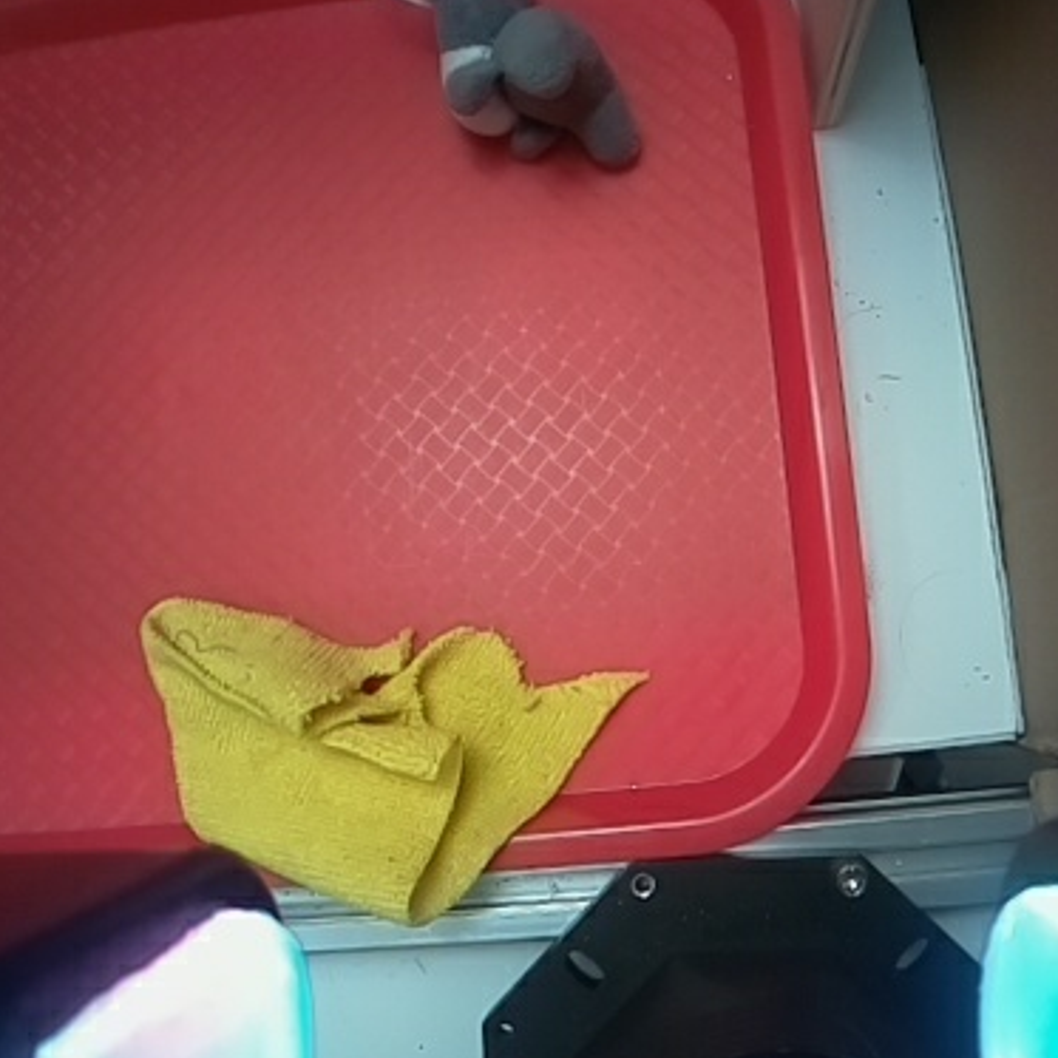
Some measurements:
Q1. Let me know whether the cloth exceeds 20 centimetres in width. (yes/no)
A1. No.

Q2. Give me a length estimate for the cloth. (Unit: centimeters) Roughly is fine. Spell it out.
A2. Thirteen centimetres.

Q3. Please report the distance between the lens and the cloth. (Unit: centimeters) Roughly is fine. Spell it out.
A3. Twenty-nine centimetres.

Q4. How long would a straight line from the cloth at pixel (370, 741) to the bunny at pixel (523, 72) be? (Unit: centimeters) Roughly is fine. Spell it out.
A4. Twenty-one centimetres.

